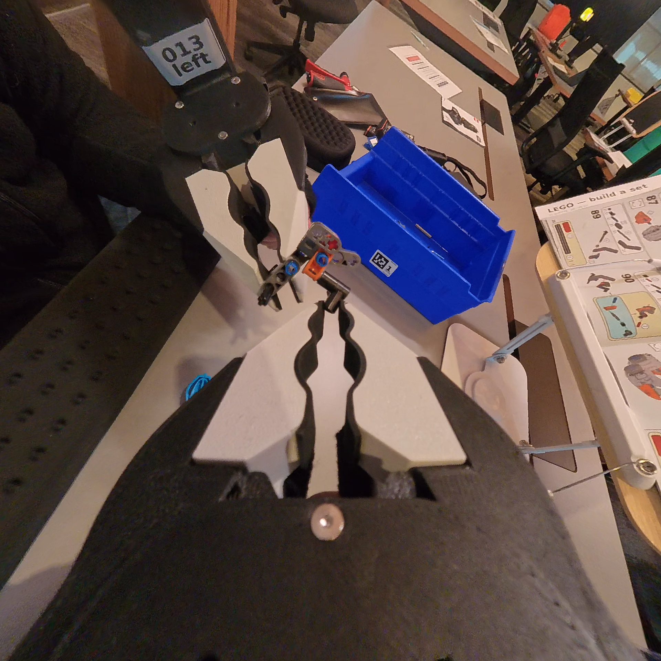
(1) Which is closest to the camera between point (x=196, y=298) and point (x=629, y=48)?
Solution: Point (x=196, y=298)
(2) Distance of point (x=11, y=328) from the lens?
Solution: About 25.3 centimeters
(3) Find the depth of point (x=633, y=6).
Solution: About 389.6 centimeters
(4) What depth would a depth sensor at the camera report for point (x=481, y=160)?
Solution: About 87.1 centimeters
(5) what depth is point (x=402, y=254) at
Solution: About 39.0 centimeters
